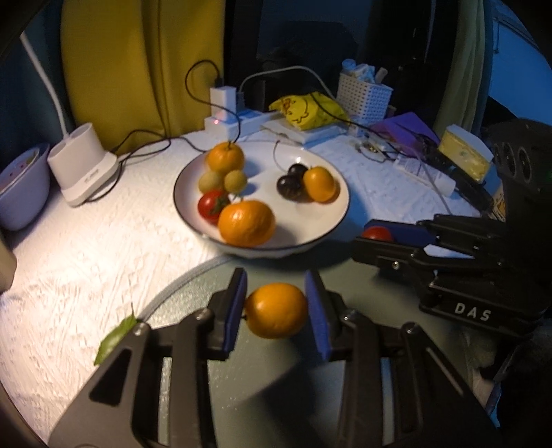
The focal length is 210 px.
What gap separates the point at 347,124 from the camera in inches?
14.73

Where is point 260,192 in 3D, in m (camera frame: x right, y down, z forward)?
(-0.015, -0.033, 0.227)

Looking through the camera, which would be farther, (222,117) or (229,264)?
(222,117)

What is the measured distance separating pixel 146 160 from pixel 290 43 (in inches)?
19.54

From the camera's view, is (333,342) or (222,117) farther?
(222,117)

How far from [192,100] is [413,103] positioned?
921 mm

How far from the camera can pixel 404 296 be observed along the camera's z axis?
0.157 meters

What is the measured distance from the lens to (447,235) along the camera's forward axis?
0.129 metres

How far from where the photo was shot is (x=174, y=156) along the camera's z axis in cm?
27.9

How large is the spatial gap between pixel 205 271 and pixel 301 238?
0.086 meters

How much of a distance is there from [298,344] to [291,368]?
0.060 feet

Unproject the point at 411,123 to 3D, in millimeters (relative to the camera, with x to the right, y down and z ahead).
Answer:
(325, -234, 383)

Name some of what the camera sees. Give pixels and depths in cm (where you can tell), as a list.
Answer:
- green leaf (116, 339)
- grey round mat (269, 396): 10.1 cm

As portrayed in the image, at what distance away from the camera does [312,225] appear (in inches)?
7.79

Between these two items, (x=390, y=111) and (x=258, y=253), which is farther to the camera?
(x=390, y=111)

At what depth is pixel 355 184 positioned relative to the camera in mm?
266

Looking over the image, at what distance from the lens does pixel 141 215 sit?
0.195 metres

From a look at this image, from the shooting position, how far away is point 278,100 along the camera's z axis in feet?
1.048
